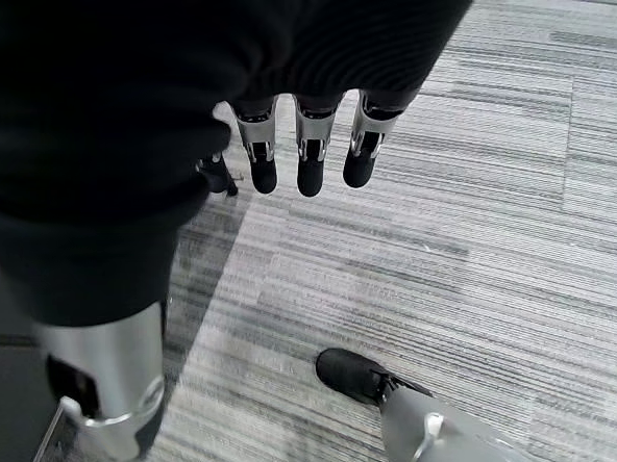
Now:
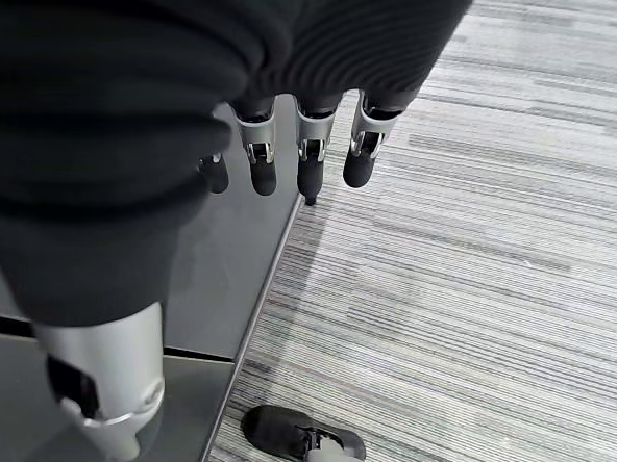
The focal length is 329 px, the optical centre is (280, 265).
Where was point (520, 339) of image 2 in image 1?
[412, 321]
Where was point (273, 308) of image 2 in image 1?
[191, 295]
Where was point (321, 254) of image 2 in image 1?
[239, 243]
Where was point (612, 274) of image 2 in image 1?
[508, 257]
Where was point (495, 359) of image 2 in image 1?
[386, 339]
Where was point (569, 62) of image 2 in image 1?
[498, 40]
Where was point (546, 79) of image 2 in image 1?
[471, 60]
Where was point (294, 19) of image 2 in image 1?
on the gripper
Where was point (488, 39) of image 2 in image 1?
hidden
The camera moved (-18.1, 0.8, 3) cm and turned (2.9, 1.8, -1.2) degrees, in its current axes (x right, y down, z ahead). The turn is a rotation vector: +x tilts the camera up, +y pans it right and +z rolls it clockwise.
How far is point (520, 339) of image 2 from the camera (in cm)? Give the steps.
In image 1: (412, 321)
Lens distortion: small
Without the rotation = (412, 321) rotated by (-2.9, -1.8, 1.2) degrees = (400, 340)
Parallax in x = 400 - 520 = -120 px
Pixels from centre = 400 - 280 = 120 px
Depth = (focal length * move right - pixels from centre * move ahead) / parallax = (329 * (-18.1) - 120 * 3) / (-120) = (-5954.9 - 360) / (-120) = -6314.9 / (-120) = 52.6 cm
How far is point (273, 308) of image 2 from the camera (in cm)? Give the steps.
In image 1: (191, 295)
Lens distortion: small
Without the rotation = (191, 295) rotated by (-2.9, -1.8, 1.2) degrees = (178, 310)
Parallax in x = 178 - 273 = -95 px
Pixels from centre = 178 - 280 = -102 px
Depth = (focal length * move right - pixels from centre * move ahead) / parallax = (329 * (-18.1) - (-102) * 3) / (-95) = (-5954.9 - (-306)) / (-95) = -5648.9 / (-95) = 59.5 cm
